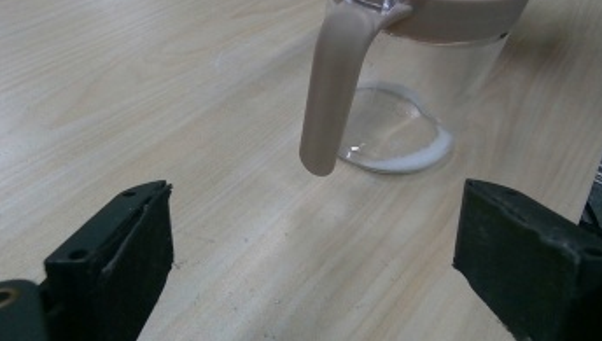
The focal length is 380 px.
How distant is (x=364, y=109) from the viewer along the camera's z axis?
17.8 cm

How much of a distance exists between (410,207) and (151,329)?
0.412 feet

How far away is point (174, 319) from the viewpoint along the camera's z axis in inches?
5.59

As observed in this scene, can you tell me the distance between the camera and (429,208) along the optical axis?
186 millimetres

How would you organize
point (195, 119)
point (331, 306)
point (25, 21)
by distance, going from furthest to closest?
1. point (25, 21)
2. point (195, 119)
3. point (331, 306)

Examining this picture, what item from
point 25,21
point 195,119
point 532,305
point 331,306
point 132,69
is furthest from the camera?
point 25,21

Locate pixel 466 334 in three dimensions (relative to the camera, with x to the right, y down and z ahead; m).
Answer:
(0.064, 0.063, 0.148)

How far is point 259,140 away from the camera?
208mm

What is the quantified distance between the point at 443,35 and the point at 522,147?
0.118 m

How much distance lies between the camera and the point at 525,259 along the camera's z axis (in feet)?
0.239

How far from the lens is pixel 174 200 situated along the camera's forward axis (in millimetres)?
178

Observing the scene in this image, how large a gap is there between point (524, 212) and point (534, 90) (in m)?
0.223

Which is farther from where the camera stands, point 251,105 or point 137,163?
point 251,105

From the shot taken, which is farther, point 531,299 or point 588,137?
point 588,137

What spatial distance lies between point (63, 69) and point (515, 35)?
1.090ft

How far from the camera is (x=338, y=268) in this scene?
0.162 metres

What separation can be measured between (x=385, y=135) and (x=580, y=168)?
116 mm

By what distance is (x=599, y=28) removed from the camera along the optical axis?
32.7 centimetres

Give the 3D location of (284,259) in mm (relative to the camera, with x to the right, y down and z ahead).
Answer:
(-7, 38, 163)

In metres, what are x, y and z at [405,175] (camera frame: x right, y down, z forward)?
(0.054, 0.003, 0.199)

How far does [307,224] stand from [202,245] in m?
0.048

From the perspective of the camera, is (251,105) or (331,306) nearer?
(331,306)

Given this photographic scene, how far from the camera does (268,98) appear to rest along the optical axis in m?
0.231
